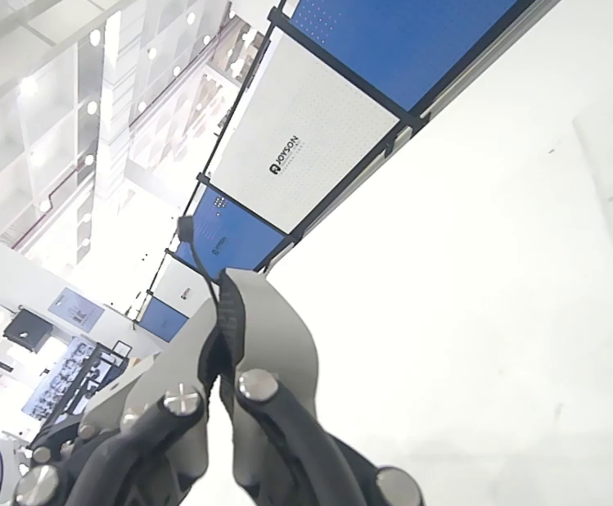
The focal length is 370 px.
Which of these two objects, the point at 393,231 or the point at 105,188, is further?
the point at 105,188

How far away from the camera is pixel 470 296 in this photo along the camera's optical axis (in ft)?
0.806

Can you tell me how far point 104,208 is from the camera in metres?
5.154

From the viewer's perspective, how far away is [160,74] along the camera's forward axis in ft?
17.956

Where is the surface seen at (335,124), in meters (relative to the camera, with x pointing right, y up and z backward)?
(0.146, 0.748, -2.356)

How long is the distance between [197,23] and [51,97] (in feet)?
8.510

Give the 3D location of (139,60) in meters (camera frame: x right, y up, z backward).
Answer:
(-2.337, 2.609, -5.033)

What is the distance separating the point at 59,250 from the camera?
474.7cm

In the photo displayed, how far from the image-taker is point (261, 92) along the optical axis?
2240 mm

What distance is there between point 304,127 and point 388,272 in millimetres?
2162

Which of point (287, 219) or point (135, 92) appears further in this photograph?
point (135, 92)

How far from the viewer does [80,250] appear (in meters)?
4.954

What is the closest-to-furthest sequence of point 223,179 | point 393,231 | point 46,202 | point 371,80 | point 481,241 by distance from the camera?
point 481,241, point 393,231, point 371,80, point 223,179, point 46,202

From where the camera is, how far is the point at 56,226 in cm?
470.5

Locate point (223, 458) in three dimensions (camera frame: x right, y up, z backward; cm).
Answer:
(-9.8, -24.3, -39.3)

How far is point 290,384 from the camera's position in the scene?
9.8 centimetres

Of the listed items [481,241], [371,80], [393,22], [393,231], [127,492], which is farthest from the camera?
[371,80]

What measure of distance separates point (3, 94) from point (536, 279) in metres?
4.529

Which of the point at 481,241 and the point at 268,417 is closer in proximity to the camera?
the point at 268,417

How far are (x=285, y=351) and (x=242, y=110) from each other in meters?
2.430

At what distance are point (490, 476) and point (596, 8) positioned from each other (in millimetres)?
363

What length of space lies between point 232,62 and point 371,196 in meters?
6.136

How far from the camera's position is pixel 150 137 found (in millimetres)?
5422
